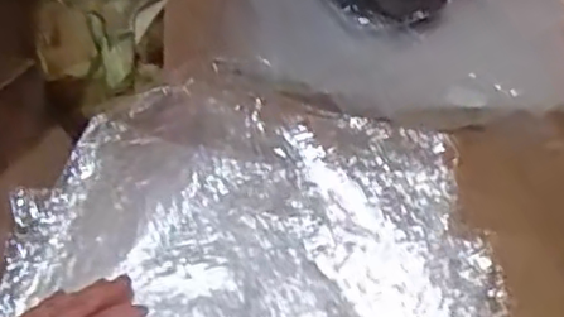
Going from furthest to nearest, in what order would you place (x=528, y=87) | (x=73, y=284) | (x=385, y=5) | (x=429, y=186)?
(x=385, y=5) → (x=528, y=87) → (x=429, y=186) → (x=73, y=284)

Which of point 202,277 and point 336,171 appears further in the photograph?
point 336,171

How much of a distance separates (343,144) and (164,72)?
16.4cm

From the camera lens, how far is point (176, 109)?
690 mm

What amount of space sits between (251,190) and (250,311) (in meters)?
0.111

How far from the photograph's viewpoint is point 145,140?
662 mm

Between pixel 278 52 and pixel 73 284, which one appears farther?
pixel 278 52

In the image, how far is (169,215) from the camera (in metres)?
0.634

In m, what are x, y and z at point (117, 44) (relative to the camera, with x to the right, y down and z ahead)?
(-0.133, -0.092, 0.660)

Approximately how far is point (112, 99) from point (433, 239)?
0.279 meters

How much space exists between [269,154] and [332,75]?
0.151 m

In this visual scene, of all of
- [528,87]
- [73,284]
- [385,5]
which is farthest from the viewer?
[385,5]

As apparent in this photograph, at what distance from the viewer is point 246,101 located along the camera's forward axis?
71.6cm

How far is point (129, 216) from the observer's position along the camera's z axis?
0.622 metres

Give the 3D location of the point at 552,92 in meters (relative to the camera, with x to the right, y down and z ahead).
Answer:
(0.244, -0.060, 0.772)

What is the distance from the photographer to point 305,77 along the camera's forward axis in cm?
80.8

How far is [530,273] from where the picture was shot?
663 mm

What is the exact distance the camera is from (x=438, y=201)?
0.647m

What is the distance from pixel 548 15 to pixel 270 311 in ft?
1.446

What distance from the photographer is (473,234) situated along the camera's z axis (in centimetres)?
66.4

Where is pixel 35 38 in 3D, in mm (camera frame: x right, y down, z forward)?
(-219, -107, 716)

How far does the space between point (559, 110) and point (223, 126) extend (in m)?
0.306

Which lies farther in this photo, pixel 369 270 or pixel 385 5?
pixel 385 5
